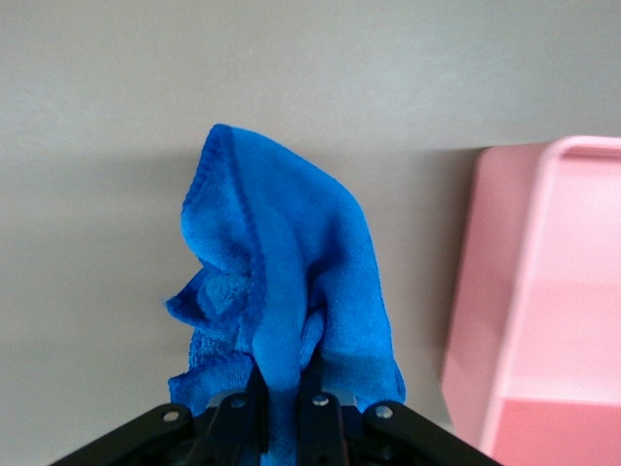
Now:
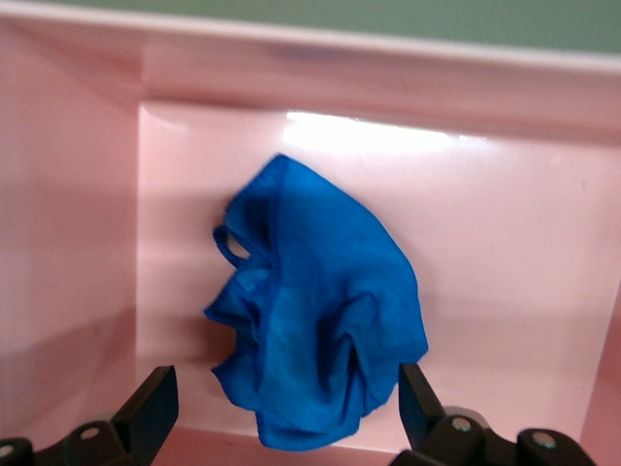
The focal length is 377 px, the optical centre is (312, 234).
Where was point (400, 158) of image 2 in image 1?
out of view
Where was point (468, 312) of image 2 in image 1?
out of view
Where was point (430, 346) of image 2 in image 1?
out of view
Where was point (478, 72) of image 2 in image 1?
out of view
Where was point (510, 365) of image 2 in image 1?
out of view
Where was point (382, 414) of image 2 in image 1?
out of view
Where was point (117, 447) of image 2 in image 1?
on the gripper
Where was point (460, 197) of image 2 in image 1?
out of view
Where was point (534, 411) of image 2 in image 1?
out of view
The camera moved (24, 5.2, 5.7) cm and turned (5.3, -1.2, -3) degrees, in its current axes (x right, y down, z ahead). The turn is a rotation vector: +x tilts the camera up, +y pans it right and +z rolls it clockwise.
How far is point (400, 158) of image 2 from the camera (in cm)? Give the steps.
In image 1: out of view, so can't triangulate
Depth by eye ~ 21.9 cm
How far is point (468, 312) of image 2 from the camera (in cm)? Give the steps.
In image 1: out of view, so can't triangulate
Depth by eye ~ 23.5 cm
